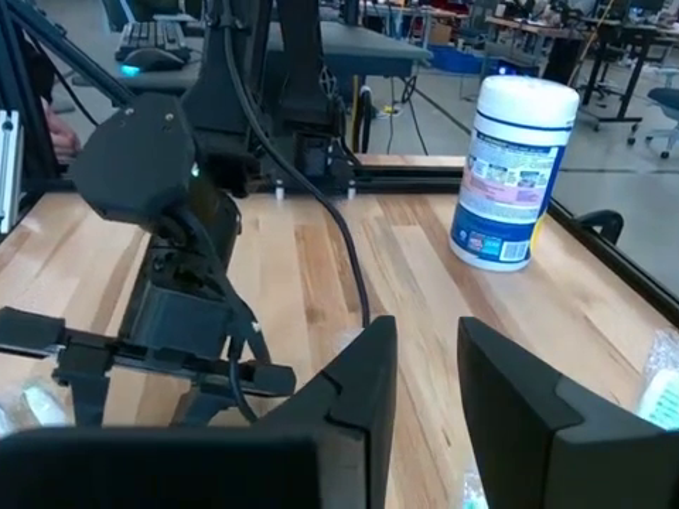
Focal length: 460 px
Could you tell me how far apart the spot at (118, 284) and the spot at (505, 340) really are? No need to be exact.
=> 0.48 m
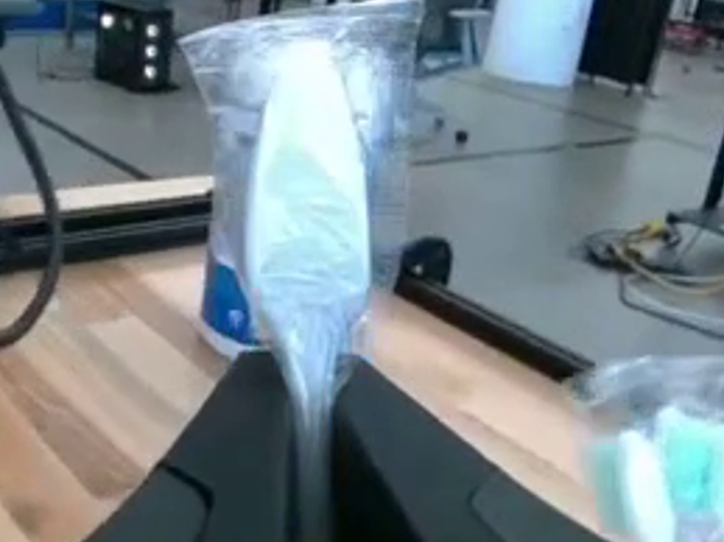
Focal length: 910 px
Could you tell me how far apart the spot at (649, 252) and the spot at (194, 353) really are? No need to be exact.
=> 3.49 m
